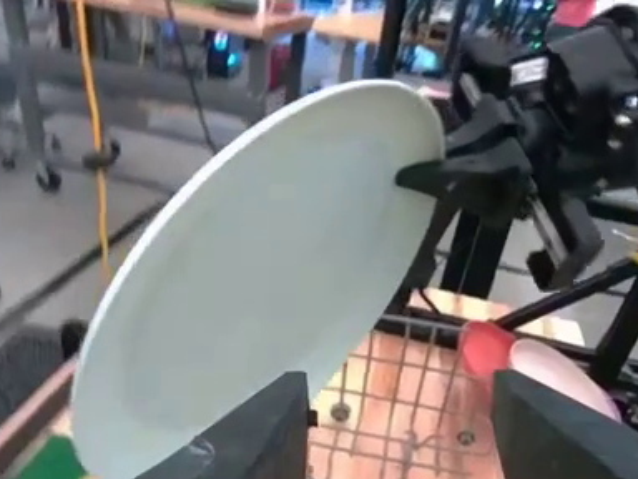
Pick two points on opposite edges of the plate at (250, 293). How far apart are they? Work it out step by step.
True size ~ 23.5 cm
Opposite edges: (98, 476), (411, 90)
Size in pixels = sqrt((411 - 98)**2 + (476 - 90)**2) = 497 px
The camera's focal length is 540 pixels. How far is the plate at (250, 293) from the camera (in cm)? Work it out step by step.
Distance = focal length * true size / size in pixels = 540 * 23.5 / 497 = 25.5 cm
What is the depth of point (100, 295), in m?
2.153
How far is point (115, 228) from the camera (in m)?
2.557
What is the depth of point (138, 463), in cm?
26.0
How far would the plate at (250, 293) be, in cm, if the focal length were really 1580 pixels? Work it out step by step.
Distance = focal length * true size / size in pixels = 1580 * 23.5 / 497 = 74.7 cm
